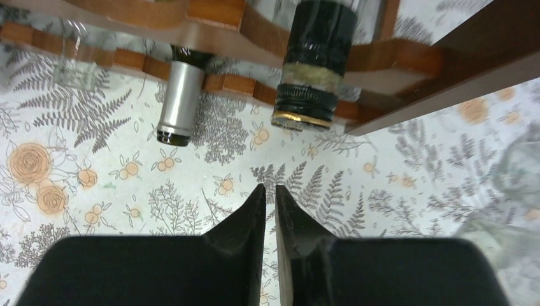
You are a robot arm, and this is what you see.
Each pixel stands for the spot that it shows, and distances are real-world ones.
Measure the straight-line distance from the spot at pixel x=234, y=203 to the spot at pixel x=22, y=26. 24 centimetres
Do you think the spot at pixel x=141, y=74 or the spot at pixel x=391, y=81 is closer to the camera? The spot at pixel x=391, y=81
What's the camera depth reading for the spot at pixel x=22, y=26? 23 centimetres
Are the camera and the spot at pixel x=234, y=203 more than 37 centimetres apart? Nope
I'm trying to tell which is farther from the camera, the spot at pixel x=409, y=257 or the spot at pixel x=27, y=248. The spot at pixel x=27, y=248
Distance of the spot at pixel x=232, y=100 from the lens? 27 centimetres
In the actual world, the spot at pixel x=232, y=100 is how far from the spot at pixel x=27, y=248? 24 centimetres
